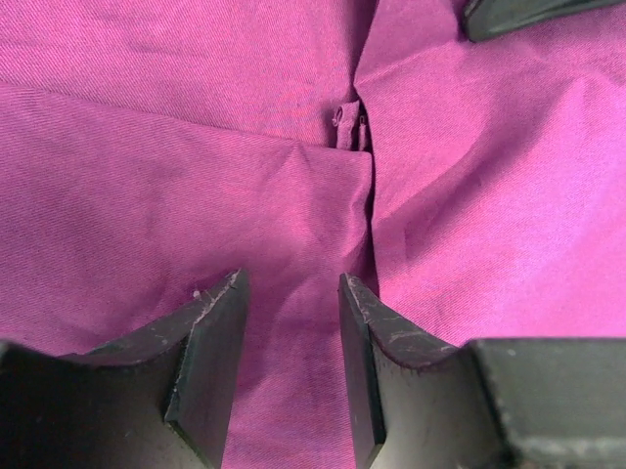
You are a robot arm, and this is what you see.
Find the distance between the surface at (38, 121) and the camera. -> 10.9 centimetres or so.
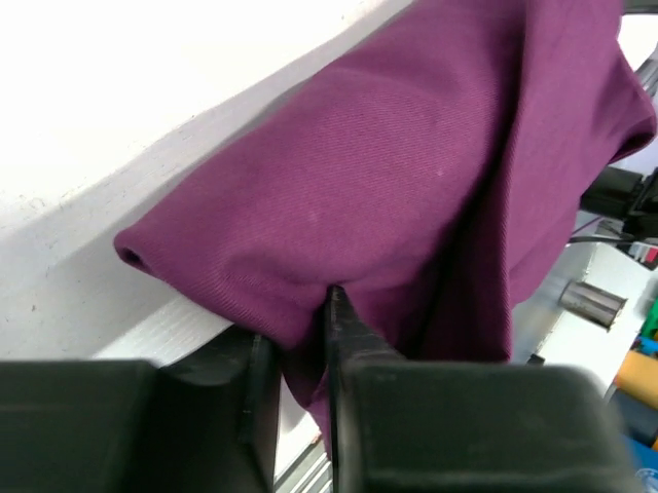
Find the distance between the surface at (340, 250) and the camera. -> 12.7 centimetres or so.
